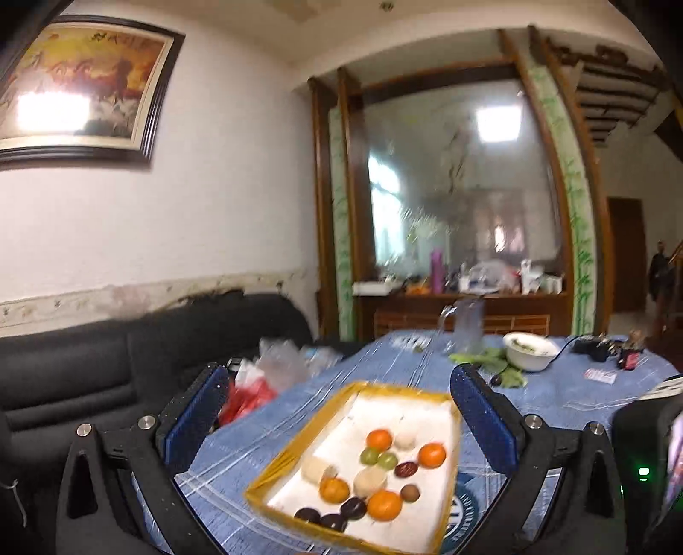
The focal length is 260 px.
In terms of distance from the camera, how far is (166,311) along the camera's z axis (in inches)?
37.53

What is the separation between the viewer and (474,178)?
125.9 centimetres

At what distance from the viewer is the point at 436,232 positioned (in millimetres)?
1447

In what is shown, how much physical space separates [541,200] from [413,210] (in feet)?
2.615

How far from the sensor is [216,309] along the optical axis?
3.640 ft

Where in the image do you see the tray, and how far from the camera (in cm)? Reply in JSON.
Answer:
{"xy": [278, 459], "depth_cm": 23.8}

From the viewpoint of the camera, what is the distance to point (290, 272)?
1.778 meters

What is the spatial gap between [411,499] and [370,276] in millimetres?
1473

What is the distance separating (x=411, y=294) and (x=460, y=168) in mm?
792

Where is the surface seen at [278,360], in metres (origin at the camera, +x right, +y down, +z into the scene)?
(-0.202, 0.238, 0.819)

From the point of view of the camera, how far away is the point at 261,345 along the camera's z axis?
0.941m

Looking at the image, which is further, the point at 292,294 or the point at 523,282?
the point at 292,294

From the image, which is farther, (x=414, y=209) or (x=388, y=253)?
(x=388, y=253)

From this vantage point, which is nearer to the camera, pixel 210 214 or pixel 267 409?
pixel 267 409

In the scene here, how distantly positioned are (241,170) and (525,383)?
5.438ft

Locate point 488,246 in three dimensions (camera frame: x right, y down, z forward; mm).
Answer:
(824, -231, 1286)

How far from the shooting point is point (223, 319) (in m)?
1.100

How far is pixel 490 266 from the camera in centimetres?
119.0
